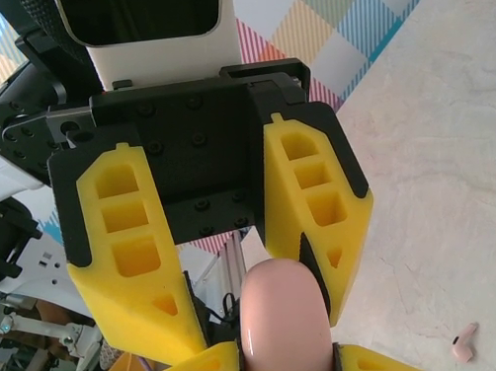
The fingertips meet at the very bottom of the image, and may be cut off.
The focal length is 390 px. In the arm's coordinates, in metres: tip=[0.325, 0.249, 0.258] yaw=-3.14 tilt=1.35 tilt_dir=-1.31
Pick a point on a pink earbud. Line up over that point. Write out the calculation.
Pink earbud: at (461, 349)
Where the gripper would land: (291, 366)
Gap right in the picture: about -0.066 m (as if seen from straight overhead; perspective puts the point's pixel right of the landing spot)
Gap up in the picture: about 0.105 m
Picture right, in the arm's axes = (cos(yaw), sin(yaw)) = (cos(-3.14), sin(-3.14)) = (-1.000, -0.002)
Picture up, in the arm's axes = (-sin(yaw), cos(yaw)) = (0.002, -1.000)
Move = gap right * picture right + gap up * picture up = -0.066 * (-1.000, -0.002) + 0.105 * (0.002, -1.000) = (0.066, -0.105) m
Target = tip + move = (0.325, 0.249) + (0.066, -0.105) = (0.391, 0.144) m
Length of the move = sqrt(0.066^2 + (-0.105)^2) = 0.124 m
Lined up before moving (within 0.02 m)? 0.124 >= 0.02, so no
